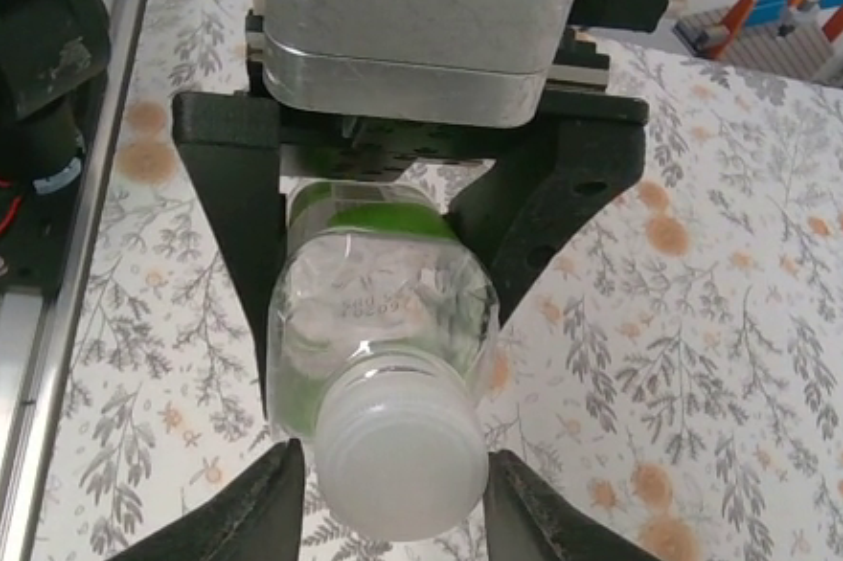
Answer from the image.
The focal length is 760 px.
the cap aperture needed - 3.1 centimeters.
